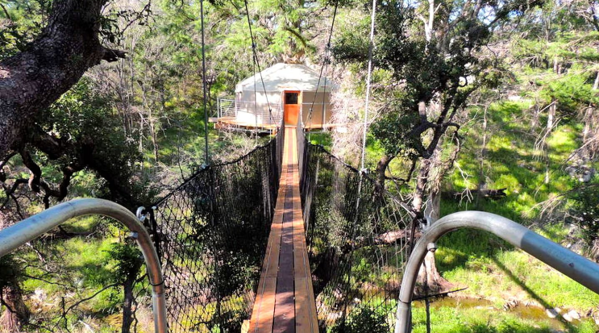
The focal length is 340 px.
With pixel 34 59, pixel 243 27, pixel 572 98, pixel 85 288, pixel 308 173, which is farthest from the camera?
pixel 243 27

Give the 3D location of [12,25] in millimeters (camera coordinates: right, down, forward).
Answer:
(-1848, -909, 2213)

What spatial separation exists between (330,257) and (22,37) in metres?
2.53

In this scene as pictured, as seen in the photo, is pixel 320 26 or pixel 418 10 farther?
pixel 320 26

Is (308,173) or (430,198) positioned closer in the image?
(308,173)

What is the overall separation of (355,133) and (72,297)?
5471 mm

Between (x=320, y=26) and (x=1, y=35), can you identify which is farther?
(x=320, y=26)

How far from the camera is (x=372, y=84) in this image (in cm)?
525

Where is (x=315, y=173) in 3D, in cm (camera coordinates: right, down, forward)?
(17, 7, 355)

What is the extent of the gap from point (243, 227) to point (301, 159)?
3.58m

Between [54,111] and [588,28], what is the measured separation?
31.9 feet

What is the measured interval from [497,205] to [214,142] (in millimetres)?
7985

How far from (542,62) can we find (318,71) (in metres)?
6.05

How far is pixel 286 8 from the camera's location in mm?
8242

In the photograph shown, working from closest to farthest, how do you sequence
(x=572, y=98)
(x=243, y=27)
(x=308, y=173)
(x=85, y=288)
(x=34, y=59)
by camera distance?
(x=34, y=59), (x=308, y=173), (x=572, y=98), (x=85, y=288), (x=243, y=27)

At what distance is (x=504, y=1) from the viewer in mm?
4059

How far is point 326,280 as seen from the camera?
103 inches

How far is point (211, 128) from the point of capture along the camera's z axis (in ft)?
43.9

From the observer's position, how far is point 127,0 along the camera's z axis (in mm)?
6660

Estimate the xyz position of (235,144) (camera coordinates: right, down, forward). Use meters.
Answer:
(-1.72, -0.58, 9.16)

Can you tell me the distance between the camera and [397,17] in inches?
154

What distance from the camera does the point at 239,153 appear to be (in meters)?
7.95

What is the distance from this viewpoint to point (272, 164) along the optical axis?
4.45m
